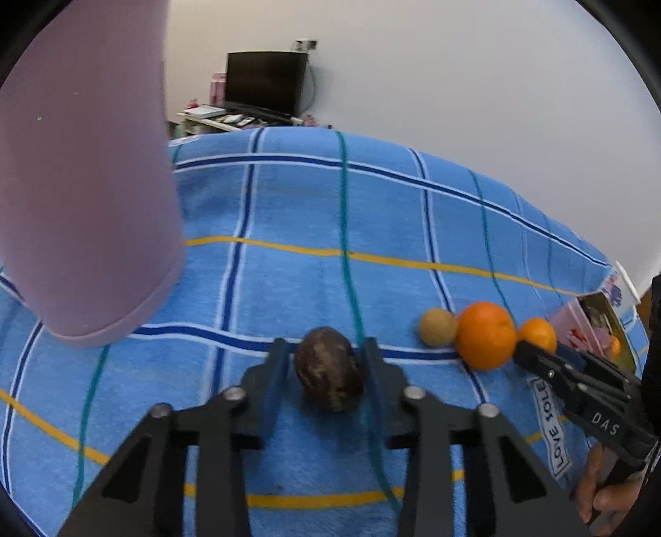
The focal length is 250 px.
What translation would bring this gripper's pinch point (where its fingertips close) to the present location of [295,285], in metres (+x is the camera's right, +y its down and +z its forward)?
(-0.017, -0.033, 0.025)

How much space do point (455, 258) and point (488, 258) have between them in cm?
4.9

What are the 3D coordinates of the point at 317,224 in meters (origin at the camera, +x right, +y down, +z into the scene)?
(-0.005, -0.045, 0.191)

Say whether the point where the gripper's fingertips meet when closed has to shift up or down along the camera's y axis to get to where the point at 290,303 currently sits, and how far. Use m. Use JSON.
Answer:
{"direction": "up", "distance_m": 0.023}

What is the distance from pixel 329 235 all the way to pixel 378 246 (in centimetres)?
4.0

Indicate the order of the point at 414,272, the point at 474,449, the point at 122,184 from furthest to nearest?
1. the point at 414,272
2. the point at 122,184
3. the point at 474,449

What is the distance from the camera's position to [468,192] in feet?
0.732

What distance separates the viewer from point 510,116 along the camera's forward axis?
736 mm

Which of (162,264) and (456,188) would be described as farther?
(456,188)

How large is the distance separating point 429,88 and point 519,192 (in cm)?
68.5

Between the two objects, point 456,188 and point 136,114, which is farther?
point 456,188

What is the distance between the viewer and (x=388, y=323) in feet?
0.499

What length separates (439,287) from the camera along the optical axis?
0.611 feet

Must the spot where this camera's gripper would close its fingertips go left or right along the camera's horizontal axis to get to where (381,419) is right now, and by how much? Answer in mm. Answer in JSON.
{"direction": "right", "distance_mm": 19}

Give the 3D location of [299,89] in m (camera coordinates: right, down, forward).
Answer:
(-0.144, -1.159, 1.191)

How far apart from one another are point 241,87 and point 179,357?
1987mm

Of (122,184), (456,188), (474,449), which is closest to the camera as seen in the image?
(474,449)

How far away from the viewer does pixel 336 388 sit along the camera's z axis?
94 mm

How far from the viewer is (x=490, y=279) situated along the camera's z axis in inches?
8.17

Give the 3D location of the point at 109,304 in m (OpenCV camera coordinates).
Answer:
(-0.111, 0.011, 0.096)

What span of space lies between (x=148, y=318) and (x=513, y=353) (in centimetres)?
24.1

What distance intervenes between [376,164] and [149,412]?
23.1 cm

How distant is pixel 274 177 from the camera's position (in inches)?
7.43

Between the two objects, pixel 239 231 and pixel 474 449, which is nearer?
pixel 474 449

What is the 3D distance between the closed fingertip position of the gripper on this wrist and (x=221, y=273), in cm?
7.8

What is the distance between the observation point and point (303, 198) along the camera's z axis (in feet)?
0.628

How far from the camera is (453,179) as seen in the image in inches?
8.75
